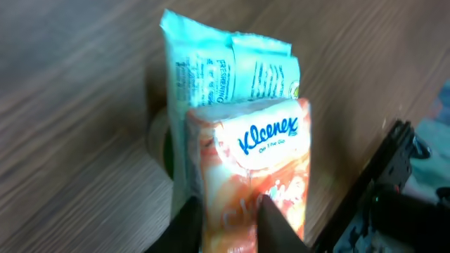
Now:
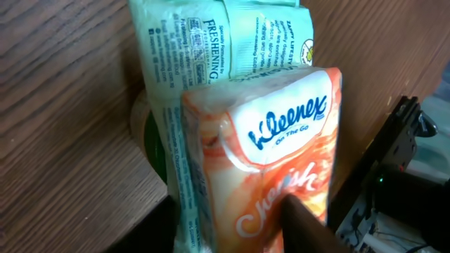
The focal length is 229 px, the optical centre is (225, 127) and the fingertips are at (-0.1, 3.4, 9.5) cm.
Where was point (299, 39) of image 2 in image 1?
[288, 79]
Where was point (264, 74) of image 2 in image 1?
[253, 100]
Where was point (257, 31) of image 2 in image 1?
[256, 71]
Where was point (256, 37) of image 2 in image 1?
[255, 75]
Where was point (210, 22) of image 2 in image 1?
[221, 61]
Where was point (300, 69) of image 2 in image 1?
[281, 98]
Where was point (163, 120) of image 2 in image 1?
[179, 130]
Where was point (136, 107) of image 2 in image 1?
[155, 124]
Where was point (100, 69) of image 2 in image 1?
[127, 91]
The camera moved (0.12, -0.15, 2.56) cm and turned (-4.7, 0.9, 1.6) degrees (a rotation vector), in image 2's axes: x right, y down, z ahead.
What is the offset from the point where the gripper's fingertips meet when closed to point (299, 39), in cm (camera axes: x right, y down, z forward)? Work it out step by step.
Same point in image 1: (288, 79)
Lens distortion: small, but there's too little parallax to triangulate reliably
Depth by eye ≈ 9.1 cm
Right of the camera = (x - centre x) · depth / focal length = (299 - 225) · 9.1 / 229 = 2.9 cm
Down from the camera = (y - centre y) · depth / focal length = (39 - 127) · 9.1 / 229 = -3.5 cm
Offset = (right, down, depth) - fingertips = (2.9, -3.5, 9.1) - (-0.1, 3.4, 9.5) = (3.0, -6.9, -0.4) cm
Between the fingers? no
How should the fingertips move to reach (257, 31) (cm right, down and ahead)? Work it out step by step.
Same point in image 1: (256, 71)
Lens distortion: small
With the camera's turn undone = (256, 71) rotated by (4.7, -0.9, -1.6) degrees = (251, 50)
Disparity in y = 50 - 31 = 19 px
Pixels from centre = 50 - 127 = -77 px
Depth = (focal length · move down - pixels from centre · move ahead) / disparity = (229 · (-0.15) - (-77) · 2.56) / 19 = (-34.35 - (-197.12)) / 19 = 162.77 / 19 = 8.6 cm
Right of the camera = (x - centre x) · depth / focal length = (257 - 225) · 8.6 / 229 = 1.2 cm
Down from the camera = (y - centre y) · depth / focal length = (31 - 127) · 8.6 / 229 = -3.6 cm
Offset = (right, down, depth) - fingertips = (1.2, -3.6, 8.6) - (-0.1, 3.4, 9.5) = (1.3, -7.0, -0.9) cm
Between the fingers? no
